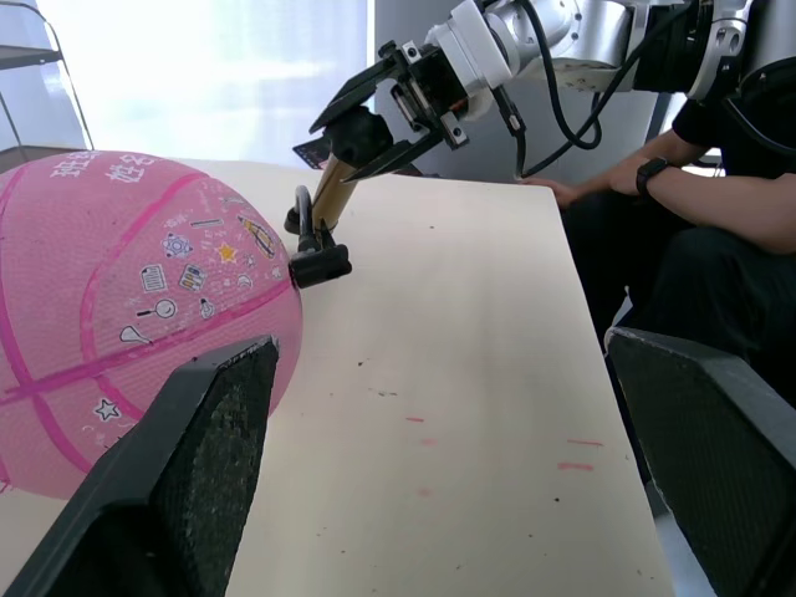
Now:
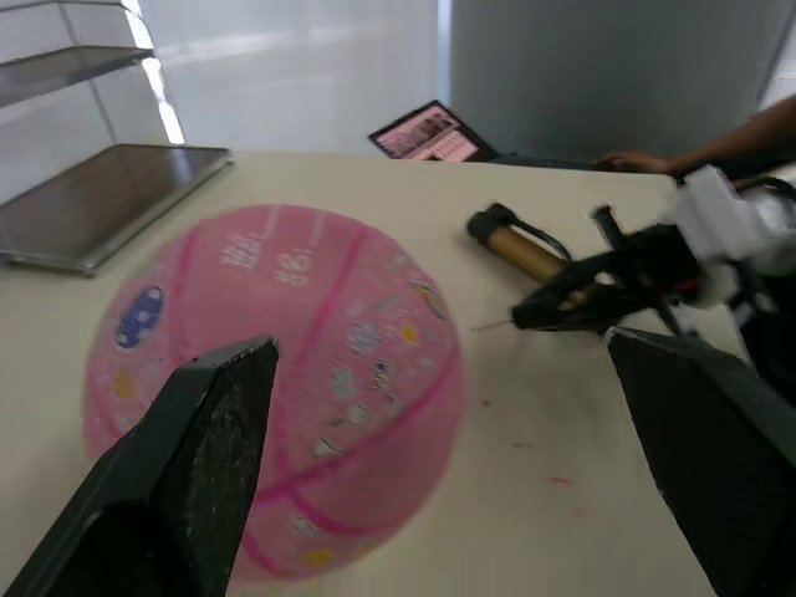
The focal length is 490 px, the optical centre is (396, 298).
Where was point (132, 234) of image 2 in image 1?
hidden
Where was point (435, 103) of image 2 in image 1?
hidden
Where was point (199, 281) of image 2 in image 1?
[26, 190]
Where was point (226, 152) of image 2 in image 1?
hidden
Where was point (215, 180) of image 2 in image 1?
hidden
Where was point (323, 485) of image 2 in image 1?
[132, 372]
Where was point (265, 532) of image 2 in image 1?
[70, 416]
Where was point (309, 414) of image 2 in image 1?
[118, 303]
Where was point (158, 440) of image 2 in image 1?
on the gripper
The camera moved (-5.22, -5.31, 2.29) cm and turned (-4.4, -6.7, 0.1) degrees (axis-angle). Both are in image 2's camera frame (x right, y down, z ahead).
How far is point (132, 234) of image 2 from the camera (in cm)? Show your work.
Same point in image 1: hidden, so can't triangulate
Depth ≈ 53.5 cm
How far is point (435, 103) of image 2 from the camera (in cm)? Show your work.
Same point in image 1: hidden, so can't triangulate
Depth ≈ 112.6 cm
